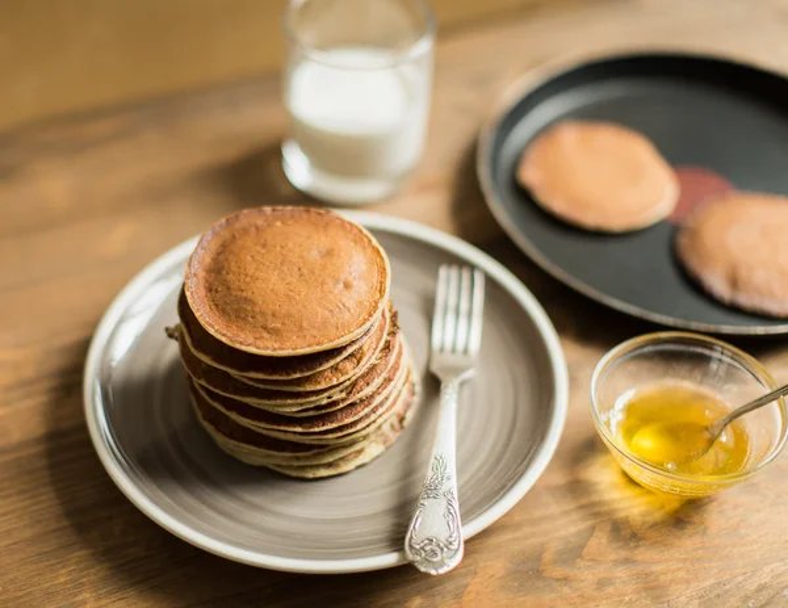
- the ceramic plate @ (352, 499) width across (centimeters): 23.1
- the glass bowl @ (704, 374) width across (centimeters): 10.4
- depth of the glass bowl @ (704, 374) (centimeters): 69.2
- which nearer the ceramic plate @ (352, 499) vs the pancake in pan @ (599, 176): ceramic plate
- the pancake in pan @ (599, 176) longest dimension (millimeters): 100
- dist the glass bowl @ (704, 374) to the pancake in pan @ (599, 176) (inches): 7.0
